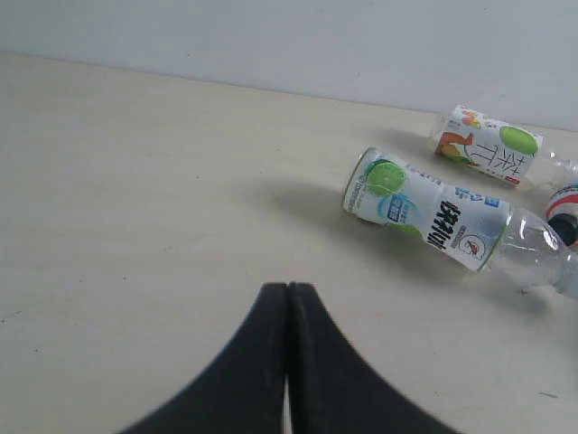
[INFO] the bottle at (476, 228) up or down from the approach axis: down
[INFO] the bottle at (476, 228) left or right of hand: right
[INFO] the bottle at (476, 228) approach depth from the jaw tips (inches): 9.5
